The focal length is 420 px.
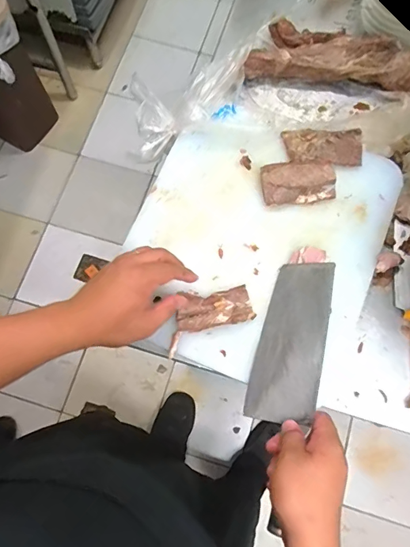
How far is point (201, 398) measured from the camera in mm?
1384

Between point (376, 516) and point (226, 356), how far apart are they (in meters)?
1.089

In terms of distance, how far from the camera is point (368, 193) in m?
0.628

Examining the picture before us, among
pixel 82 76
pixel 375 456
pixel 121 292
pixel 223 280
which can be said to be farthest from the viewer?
pixel 82 76

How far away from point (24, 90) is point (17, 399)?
3.321 ft

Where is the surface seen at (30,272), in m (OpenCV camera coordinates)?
(-0.639, -0.003, 1.552)

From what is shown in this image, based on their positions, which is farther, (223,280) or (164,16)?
(164,16)

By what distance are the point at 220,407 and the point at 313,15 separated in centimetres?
110.5

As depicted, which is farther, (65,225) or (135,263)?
(65,225)

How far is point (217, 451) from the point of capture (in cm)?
134.8

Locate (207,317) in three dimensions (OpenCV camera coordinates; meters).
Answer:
(0.003, 0.060, 0.569)

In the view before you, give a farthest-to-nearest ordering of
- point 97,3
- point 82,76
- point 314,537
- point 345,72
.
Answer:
point 82,76
point 97,3
point 345,72
point 314,537

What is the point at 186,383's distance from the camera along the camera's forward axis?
140.1 cm

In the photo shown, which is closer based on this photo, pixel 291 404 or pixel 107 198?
pixel 291 404

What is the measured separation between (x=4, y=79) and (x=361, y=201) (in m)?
1.172

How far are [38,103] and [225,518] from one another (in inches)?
56.48

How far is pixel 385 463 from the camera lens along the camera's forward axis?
4.299 feet

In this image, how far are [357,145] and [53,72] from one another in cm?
148.4

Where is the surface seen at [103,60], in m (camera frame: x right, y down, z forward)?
(-0.409, -0.864, 1.720)

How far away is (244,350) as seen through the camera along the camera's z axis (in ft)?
1.869

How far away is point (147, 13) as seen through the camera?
187.8 cm

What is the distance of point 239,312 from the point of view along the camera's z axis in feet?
1.852

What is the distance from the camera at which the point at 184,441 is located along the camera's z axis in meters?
1.335
